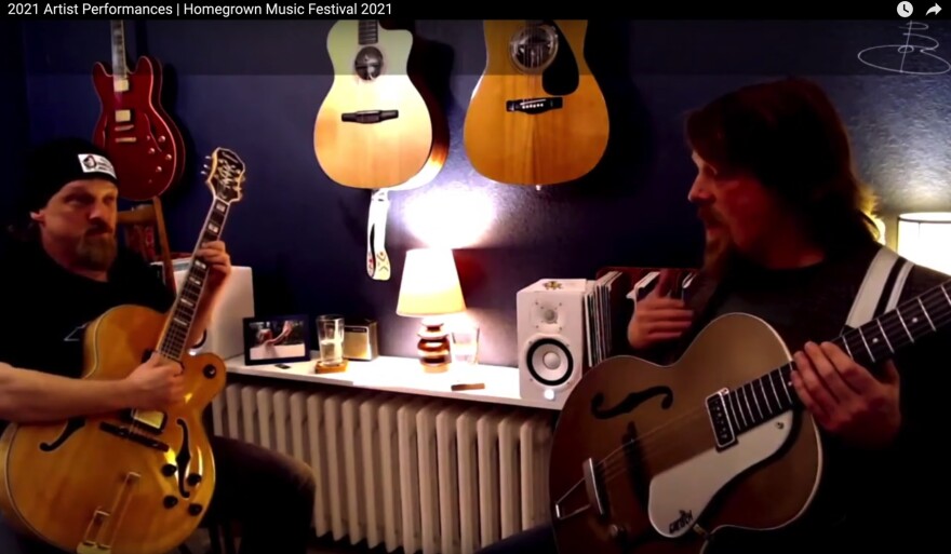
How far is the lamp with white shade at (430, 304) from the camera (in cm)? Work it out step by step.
Endpoints: (445, 248), (425, 371)
Actual span ≈ 34.5 cm
Apparent span = √((445 − 425)² + (371 − 248)²) = 125 px
Focal length ≈ 740 px
Distance = focal length × actual span ÷ apparent span = 740 × 34.5 ÷ 125 = 204.2 cm
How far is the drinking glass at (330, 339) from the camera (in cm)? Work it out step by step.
Endpoints: (329, 314), (330, 371)
Actual span ≈ 17.0 cm
Apparent span = √((330 − 329)² + (371 − 314)²) = 57 px
Distance = focal length × actual span ÷ apparent span = 740 × 17.0 ÷ 57 = 220.7 cm
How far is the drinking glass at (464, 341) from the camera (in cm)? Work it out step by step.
Endpoints: (464, 323), (464, 365)
Actual span ≈ 11.9 cm
Apparent span = 365 − 323 = 42 px
Distance = focal length × actual span ÷ apparent span = 740 × 11.9 ÷ 42 = 209.7 cm
